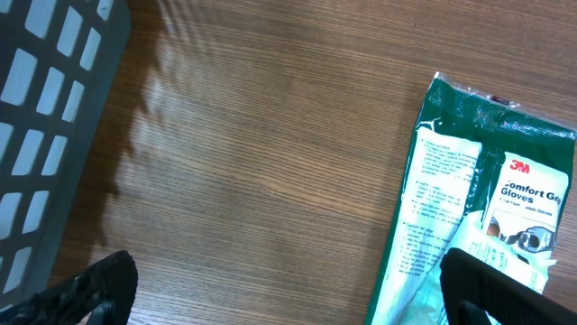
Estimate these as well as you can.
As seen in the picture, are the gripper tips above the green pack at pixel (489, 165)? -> No.
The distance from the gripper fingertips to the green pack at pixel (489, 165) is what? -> Around 212 mm.
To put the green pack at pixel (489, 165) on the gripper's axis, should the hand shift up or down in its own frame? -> Down.
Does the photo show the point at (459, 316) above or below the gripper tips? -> Below.
